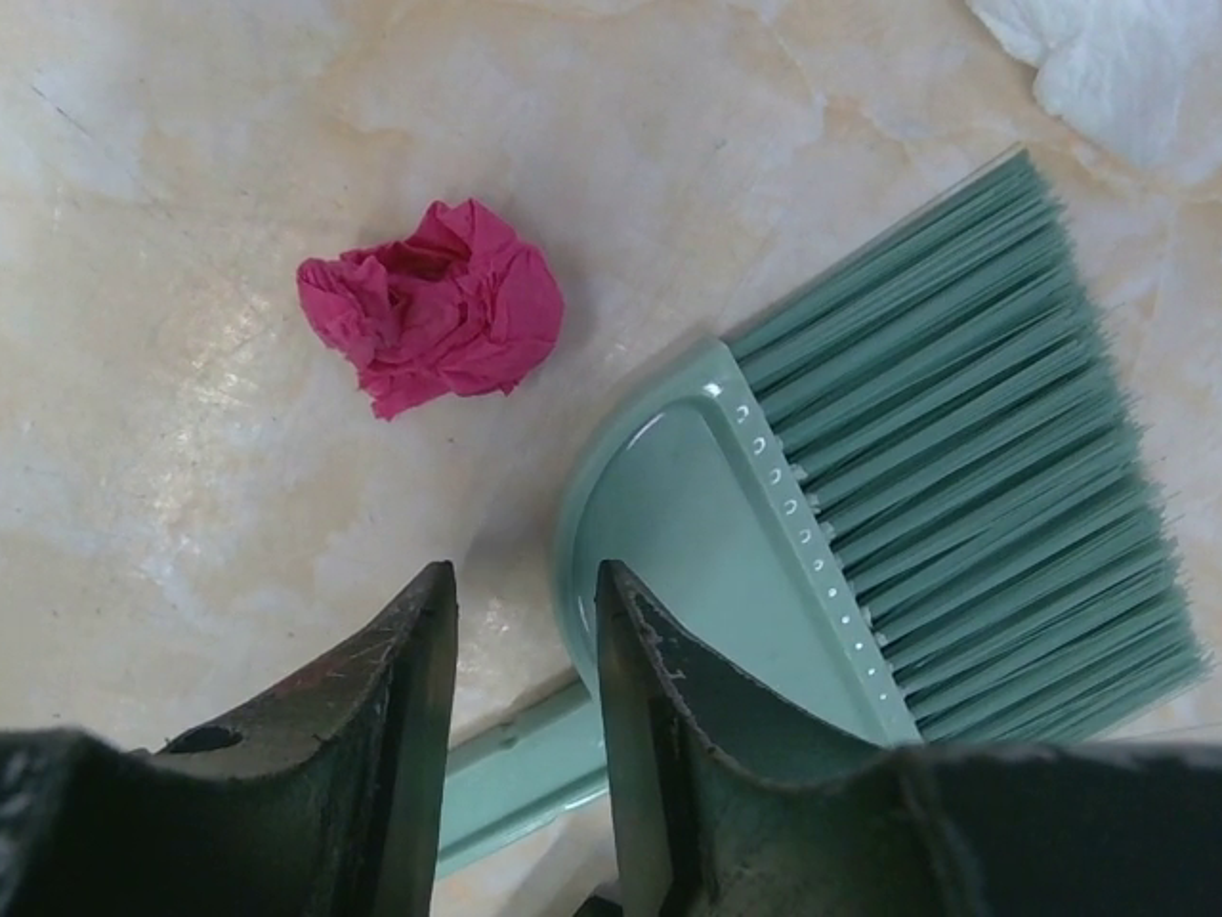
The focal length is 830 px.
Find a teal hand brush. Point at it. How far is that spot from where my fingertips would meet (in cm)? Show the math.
Where the fingertips would meet: at (526, 578), depth ≈ 14.9 cm
Teal hand brush: at (865, 491), depth ≈ 15.8 cm
Ahead = object depth - fingertip depth = 15.8 - 14.9 = 0.9 cm
Right of the fingertips ≈ 6.5 cm
Down from the fingertips ≈ -1.5 cm
Straight-line distance = √(ahead² + right² + down²) = √(0.9² + 6.5² + (-1.5)²) = 6.7 cm
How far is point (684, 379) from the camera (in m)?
0.146
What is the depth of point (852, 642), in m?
0.163
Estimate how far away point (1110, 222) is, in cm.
14.8
